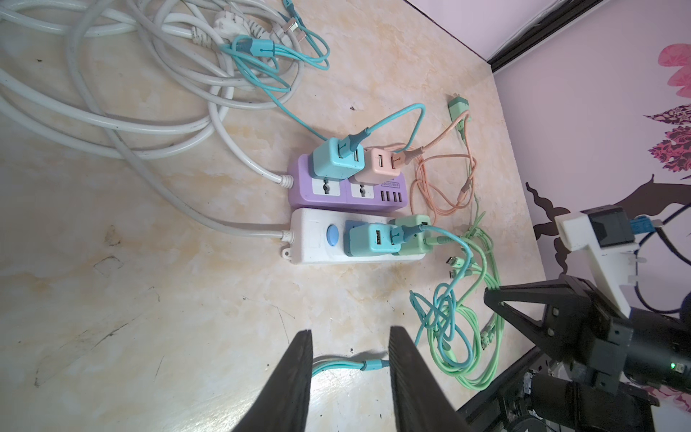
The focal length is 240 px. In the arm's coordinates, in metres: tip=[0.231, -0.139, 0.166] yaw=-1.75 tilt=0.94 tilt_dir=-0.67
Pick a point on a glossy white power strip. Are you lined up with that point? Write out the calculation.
Glossy white power strip: at (314, 239)
Spot straight below the gripper: (251, 316)
Error right in the image ≈ 0.045 m
Error up in the image ≈ 0.065 m
Image right, in the arm's axes = (cos(yaw), sin(yaw)) = (cos(-1.75), sin(-1.75)) = (-0.178, -0.984)
Image up, in the arm's axes = (-sin(yaw), cos(yaw)) = (0.984, -0.178)
Move = error right × image right + error up × image up = 0.045 × (-0.178, -0.984) + 0.065 × (0.984, -0.178) = (0.056, -0.056) m
Target = tip + move = (0.231, -0.139) + (0.056, -0.056) = (0.287, -0.195) m
Distance to move = √(0.056² + (-0.056)²) = 0.079 m
Lined up (within 0.02 m)? 0.079 ≥ 0.02, so no
